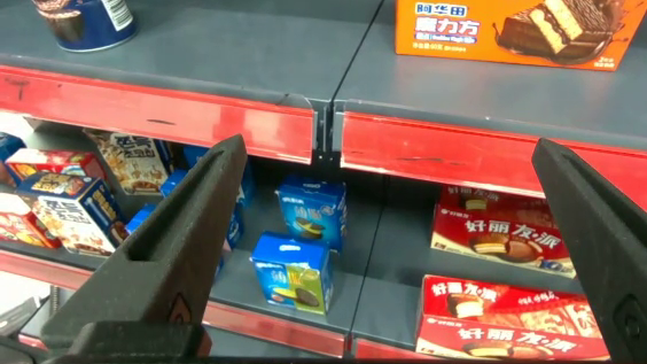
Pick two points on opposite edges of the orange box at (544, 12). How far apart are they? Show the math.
True size ≈ 18.8 cm
Edge pixels: (397, 12), (645, 12)
Size in pixels = 645 − 397 = 248 px
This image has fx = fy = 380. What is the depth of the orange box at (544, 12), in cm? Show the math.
Distance from the camera = focal length × true size ÷ size in pixels = 380 × 18.8 ÷ 248 = 28.8 cm
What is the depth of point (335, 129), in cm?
27.4
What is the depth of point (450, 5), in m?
0.291
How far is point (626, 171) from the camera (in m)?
0.254
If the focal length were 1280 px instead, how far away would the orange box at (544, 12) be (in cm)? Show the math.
Distance from the camera = focal length × true size ÷ size in pixels = 1280 × 18.8 ÷ 248 = 97.0 cm
